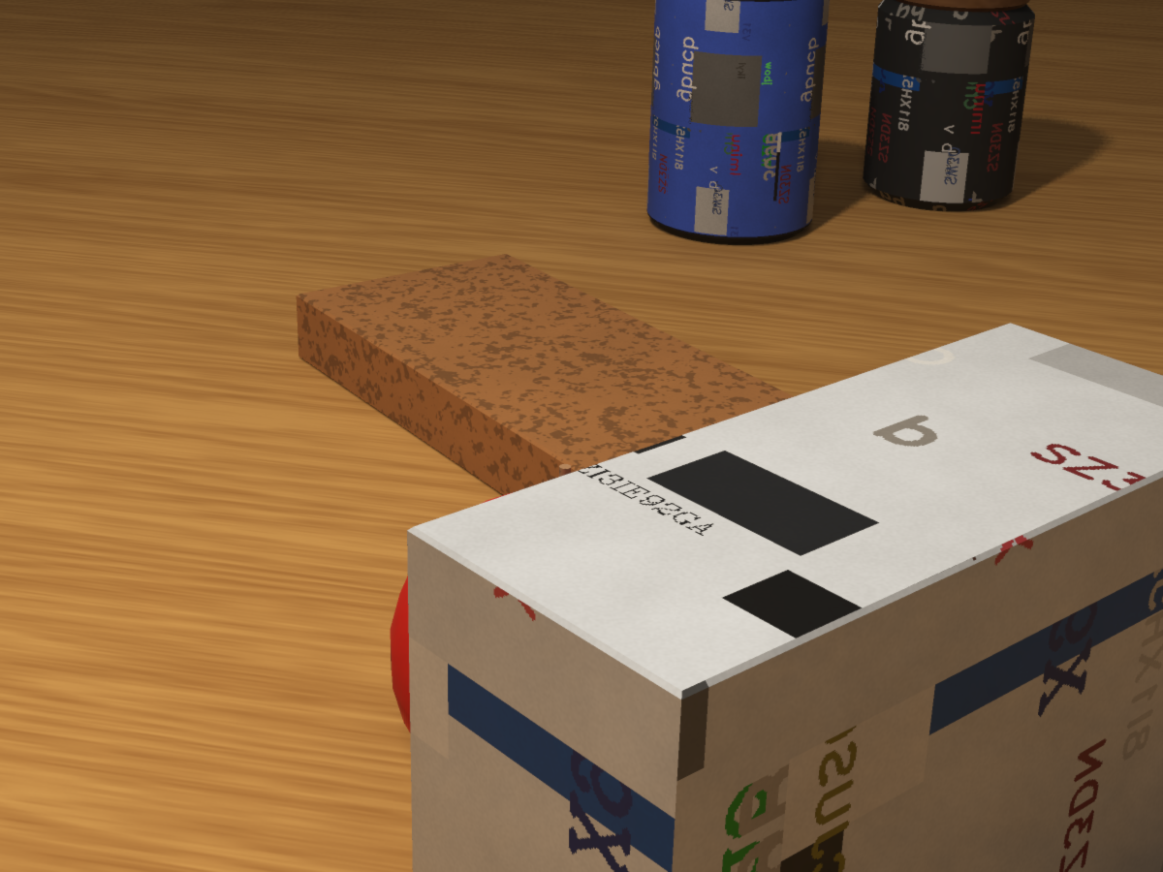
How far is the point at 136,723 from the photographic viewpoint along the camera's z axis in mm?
433

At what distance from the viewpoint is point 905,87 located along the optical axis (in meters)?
0.82

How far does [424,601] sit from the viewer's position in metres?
0.30

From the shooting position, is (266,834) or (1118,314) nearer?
(266,834)

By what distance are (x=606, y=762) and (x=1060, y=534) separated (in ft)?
0.30

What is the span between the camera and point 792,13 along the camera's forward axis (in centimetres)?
74.2

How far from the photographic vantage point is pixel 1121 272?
76.1 centimetres

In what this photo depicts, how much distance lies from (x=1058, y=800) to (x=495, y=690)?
119 mm

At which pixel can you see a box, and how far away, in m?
[516,368], 0.580 m

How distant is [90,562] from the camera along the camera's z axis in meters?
0.51

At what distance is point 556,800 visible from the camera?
0.28 meters

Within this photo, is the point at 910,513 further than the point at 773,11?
No

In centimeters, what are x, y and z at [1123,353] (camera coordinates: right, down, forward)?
(20.2, -3.1, 67.5)

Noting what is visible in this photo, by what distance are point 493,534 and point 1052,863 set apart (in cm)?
13.4

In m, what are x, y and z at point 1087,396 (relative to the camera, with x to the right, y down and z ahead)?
(0.100, -0.008, 0.358)

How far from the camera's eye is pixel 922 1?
80.1cm

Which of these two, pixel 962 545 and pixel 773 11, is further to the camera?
pixel 773 11

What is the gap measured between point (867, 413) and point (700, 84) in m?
0.43
